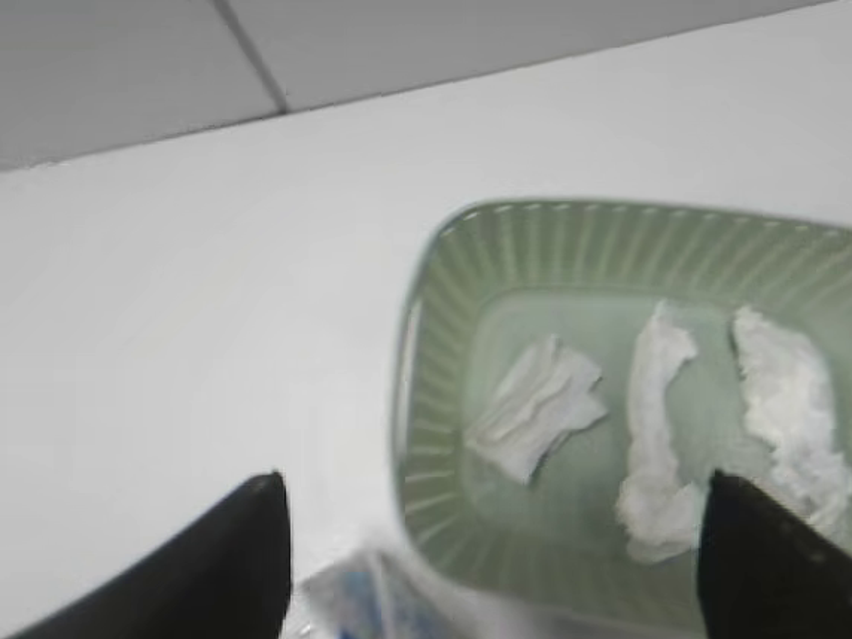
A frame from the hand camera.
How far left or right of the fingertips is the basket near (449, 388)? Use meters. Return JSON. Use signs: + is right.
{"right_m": -0.018}

